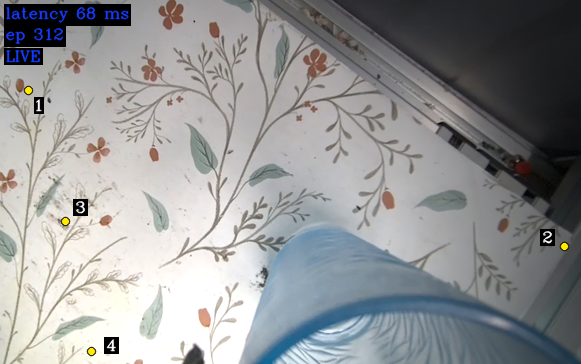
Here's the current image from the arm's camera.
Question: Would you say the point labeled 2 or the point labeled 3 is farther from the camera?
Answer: My answer is the point labeled 2.

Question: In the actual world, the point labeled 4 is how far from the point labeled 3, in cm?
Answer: Just about 8.0 cm.

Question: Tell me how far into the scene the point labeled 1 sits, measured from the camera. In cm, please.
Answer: Close to 18.3 cm.

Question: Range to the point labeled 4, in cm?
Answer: I'd say 18.8 cm.

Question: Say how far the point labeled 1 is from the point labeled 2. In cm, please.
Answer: Approximately 34.7 cm.

